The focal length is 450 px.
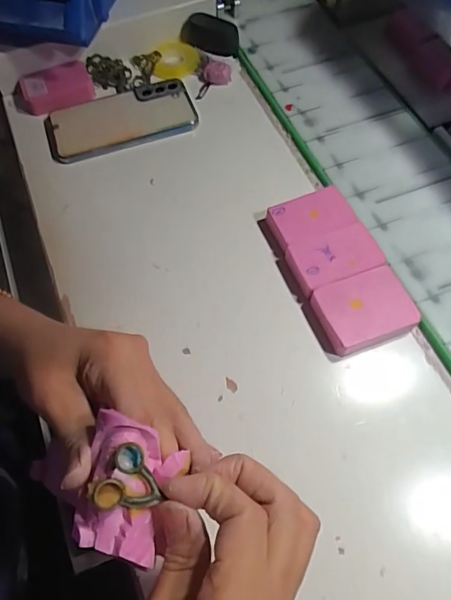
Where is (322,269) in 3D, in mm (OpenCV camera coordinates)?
(78, -24, 370)

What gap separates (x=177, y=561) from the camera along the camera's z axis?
0.192 meters

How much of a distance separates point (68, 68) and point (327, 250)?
1.147ft

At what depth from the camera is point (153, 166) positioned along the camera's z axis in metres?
0.442

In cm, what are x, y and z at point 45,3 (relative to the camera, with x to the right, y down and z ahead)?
(-17.5, -28.7, 43.4)

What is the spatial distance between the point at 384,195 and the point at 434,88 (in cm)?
16.4

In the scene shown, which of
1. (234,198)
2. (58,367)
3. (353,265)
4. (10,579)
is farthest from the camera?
(234,198)

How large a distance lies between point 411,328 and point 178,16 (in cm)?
41.7

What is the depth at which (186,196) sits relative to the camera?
16.96 inches

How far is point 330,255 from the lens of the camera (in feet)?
1.232

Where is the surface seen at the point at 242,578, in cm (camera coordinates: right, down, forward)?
(0.6, 10.7, 17.2)

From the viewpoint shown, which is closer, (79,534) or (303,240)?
(79,534)

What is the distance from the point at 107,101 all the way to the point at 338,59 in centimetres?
25.9

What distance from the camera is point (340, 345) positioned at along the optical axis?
34.2 centimetres

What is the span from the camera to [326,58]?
51.5cm

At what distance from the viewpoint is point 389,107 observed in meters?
0.472

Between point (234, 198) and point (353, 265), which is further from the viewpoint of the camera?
point (234, 198)

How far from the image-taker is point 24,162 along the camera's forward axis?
0.447 m

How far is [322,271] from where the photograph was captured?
0.369 m

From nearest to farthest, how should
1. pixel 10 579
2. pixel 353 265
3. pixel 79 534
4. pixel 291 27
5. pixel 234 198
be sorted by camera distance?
pixel 79 534 → pixel 10 579 → pixel 353 265 → pixel 234 198 → pixel 291 27

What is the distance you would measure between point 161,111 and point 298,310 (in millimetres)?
259

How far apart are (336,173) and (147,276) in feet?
0.663

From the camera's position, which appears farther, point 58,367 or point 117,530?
point 58,367
